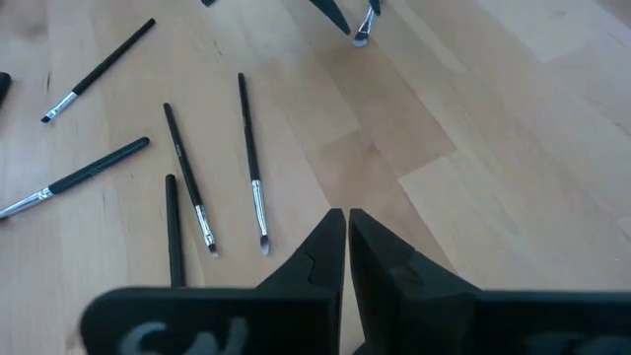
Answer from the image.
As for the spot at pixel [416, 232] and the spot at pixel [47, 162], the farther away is the spot at pixel [47, 162].
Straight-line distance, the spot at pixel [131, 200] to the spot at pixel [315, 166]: 140 millimetres.
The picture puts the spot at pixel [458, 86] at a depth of 239 millimetres.
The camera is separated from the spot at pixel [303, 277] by 63 millimetres.
